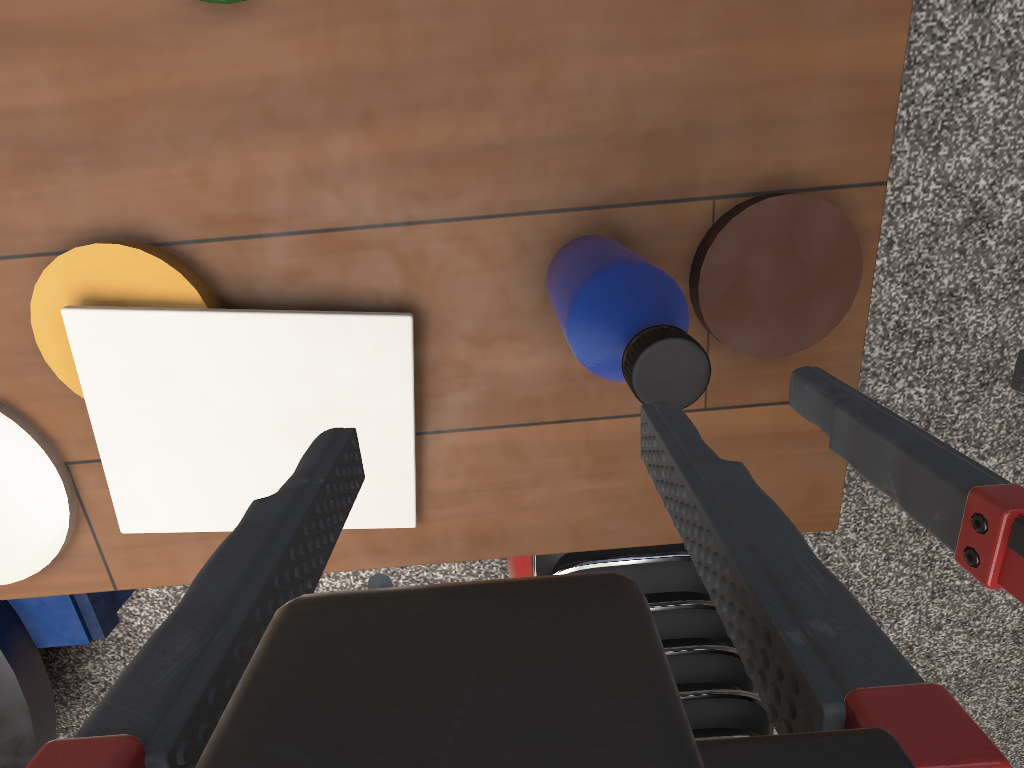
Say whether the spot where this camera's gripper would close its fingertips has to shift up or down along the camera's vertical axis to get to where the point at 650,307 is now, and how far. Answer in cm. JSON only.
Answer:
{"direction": "up", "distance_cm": 4.7}

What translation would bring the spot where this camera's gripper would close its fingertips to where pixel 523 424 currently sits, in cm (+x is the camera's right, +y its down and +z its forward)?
(1.1, 1.1, 23.1)

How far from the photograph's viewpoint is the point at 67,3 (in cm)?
30.5

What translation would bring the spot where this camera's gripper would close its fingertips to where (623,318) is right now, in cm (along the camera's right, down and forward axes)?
(4.7, -4.2, 5.8)

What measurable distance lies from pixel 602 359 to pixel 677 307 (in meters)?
0.037

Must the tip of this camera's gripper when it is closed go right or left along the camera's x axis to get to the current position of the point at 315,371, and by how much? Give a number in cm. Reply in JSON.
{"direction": "left", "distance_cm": 11.9}

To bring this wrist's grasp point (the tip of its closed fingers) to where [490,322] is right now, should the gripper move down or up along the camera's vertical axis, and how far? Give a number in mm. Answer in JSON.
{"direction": "up", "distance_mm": 56}

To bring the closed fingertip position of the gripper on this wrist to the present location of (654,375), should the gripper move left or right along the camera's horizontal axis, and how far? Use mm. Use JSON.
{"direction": "right", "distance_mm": 52}

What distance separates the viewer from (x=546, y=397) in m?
0.392

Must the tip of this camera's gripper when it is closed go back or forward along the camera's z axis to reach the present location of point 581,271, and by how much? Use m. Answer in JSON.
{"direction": "forward", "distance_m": 0.104}

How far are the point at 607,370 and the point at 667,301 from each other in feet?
0.122

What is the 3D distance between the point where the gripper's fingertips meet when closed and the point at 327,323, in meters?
0.218

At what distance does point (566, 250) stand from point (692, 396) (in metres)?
0.161

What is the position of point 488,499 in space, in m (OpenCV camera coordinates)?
(-0.017, 0.084, 0.419)

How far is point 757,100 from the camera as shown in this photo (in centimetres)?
33.1

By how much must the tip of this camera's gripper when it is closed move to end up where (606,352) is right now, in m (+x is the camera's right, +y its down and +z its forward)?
(0.042, -0.029, 0.065)

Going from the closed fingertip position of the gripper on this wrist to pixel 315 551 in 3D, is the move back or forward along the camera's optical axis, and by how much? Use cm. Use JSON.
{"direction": "back", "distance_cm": 4.1}

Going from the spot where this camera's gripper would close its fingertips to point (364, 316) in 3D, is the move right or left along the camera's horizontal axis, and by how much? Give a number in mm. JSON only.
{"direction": "left", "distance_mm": 86}

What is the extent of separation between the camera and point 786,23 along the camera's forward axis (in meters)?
0.318

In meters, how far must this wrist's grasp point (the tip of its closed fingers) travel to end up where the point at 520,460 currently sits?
0.244
